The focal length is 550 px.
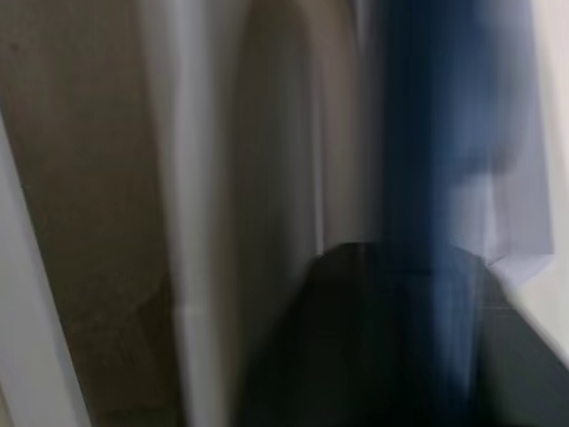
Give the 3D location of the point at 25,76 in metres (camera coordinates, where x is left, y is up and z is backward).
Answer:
(0.040, 0.021, -0.089)

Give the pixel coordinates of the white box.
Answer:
(209, 100)

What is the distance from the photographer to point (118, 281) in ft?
0.304

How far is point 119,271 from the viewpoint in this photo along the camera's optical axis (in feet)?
0.306

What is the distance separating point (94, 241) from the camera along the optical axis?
0.304 ft

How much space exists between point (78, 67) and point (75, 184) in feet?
0.067

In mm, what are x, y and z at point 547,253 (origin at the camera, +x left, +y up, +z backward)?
(-147, -23, -292)

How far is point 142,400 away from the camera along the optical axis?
0.092 metres

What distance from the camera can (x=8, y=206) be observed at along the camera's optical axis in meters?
0.084

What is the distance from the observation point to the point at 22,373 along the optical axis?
0.083 metres

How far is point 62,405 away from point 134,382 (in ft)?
0.036

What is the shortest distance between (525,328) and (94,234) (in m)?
0.068

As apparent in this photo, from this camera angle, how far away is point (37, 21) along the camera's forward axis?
91 mm

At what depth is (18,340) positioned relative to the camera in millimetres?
83

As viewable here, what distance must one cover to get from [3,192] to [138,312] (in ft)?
0.090
